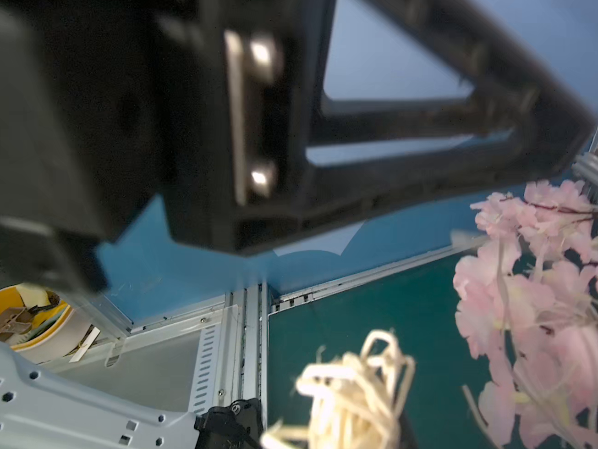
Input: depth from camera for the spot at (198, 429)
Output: Looks like 343 mm.
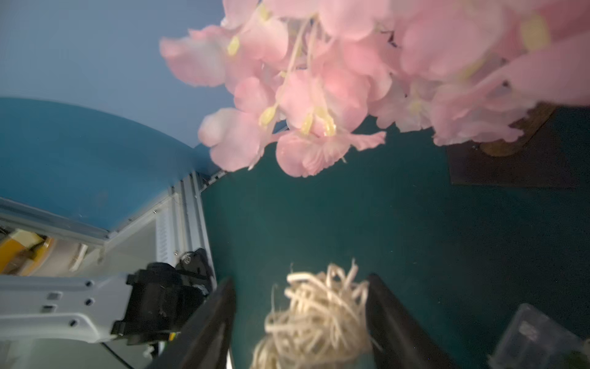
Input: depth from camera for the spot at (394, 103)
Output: Looks like 95 mm.
